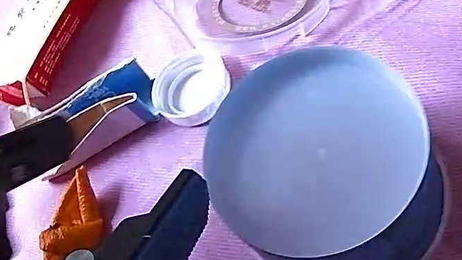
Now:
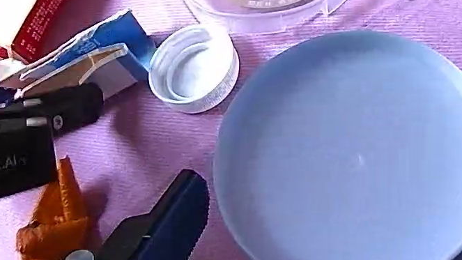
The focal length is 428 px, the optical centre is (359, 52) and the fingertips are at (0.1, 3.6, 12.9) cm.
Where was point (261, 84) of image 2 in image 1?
[240, 97]
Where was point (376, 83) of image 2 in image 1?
[333, 90]
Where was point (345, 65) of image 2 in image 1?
[307, 76]
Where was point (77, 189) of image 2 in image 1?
[92, 194]
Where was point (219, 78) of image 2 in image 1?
[213, 95]
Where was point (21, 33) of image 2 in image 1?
[34, 68]
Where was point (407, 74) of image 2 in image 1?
[360, 83]
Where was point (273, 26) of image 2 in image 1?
[258, 47]
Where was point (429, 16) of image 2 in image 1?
[394, 31]
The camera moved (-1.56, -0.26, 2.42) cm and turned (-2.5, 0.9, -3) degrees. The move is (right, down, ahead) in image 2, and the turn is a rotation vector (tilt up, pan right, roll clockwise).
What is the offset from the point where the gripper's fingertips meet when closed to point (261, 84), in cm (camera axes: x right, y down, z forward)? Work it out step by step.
Same point in image 1: (240, 97)
Lens distortion: too large to triangulate
Depth by eye ≈ 11.0 cm
Right of the camera = (x - centre x) · depth / focal length = (261 - 359) · 11.0 / 428 = -2.5 cm
Down from the camera = (y - centre y) · depth / focal length = (84 - 52) · 11.0 / 428 = 0.8 cm
Offset = (right, down, depth) - fingertips = (-2.5, 0.8, 11.0) - (0.1, 3.6, 12.9) = (-2.6, -2.8, -1.9) cm
If I closed now, would that point be between the fingertips? no
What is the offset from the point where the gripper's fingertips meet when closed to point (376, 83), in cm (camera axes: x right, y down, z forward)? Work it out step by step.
Same point in image 1: (333, 90)
Lens distortion: small
Without the rotation = (333, 90) rotated by (2.5, -0.9, 3) degrees = (325, 70)
Parallax in x = 325 - 376 = -51 px
Pixels from centre = 325 - 359 = -34 px
Depth = (focal length · move right - pixels from centre · move ahead) / parallax = (428 · (-1.56) - (-34) · 2.42) / (-51) = (-667.68 - (-82.28)) / (-51) = -585.4 / (-51) = 11.5 cm
Right of the camera = (x - centre x) · depth / focal length = (376 - 359) · 11.5 / 428 = 0.5 cm
Down from the camera = (y - centre y) · depth / focal length = (83 - 52) · 11.5 / 428 = 0.8 cm
Offset = (right, down, depth) - fingertips = (0.5, 0.8, 11.5) - (0.1, 3.6, 12.9) = (0.4, -2.8, -1.4) cm
If I closed now, would that point be between the fingertips? no
